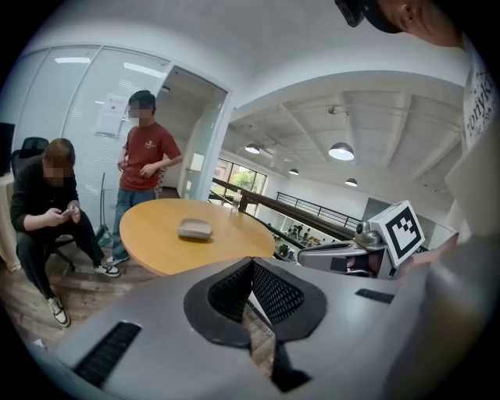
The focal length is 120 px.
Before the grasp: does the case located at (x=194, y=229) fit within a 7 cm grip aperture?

no

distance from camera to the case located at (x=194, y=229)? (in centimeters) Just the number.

51.9

